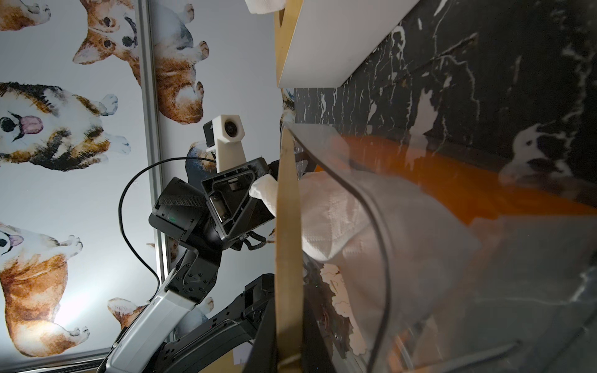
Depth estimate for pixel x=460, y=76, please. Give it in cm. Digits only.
14.0

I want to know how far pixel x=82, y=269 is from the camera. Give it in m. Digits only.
0.611

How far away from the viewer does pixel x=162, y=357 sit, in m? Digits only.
0.371

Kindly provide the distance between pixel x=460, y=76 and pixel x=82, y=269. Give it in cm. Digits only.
90.9

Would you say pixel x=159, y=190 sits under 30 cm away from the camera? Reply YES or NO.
NO

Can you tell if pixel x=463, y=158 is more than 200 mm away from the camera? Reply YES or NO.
NO

